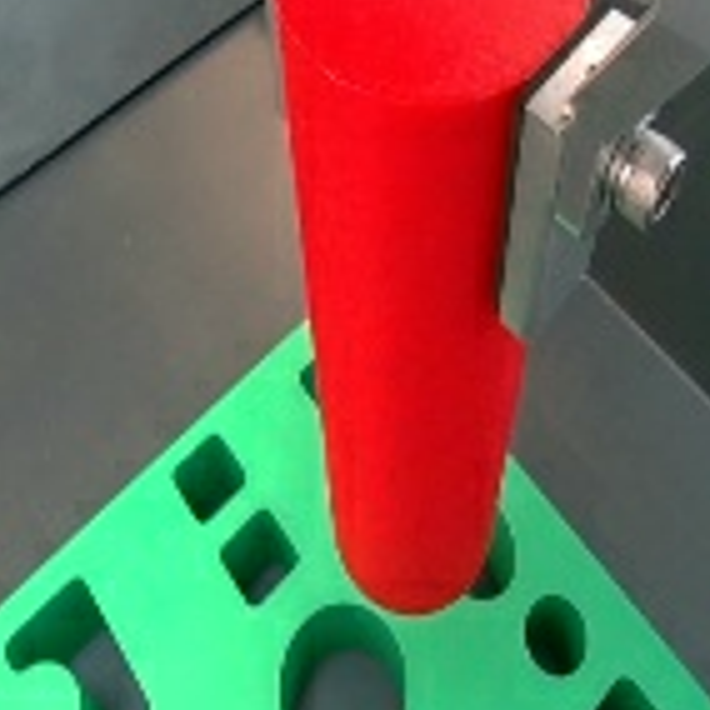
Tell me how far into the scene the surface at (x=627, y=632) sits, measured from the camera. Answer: 12.9 in
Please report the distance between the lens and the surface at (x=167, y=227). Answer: 19.5 in
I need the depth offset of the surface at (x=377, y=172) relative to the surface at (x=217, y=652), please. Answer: -8.4 in
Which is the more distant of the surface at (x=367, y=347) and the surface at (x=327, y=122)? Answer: The surface at (x=367, y=347)
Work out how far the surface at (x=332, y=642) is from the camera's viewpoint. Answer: 14.4 in
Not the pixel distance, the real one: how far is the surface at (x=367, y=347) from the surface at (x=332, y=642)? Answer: 9.5 in
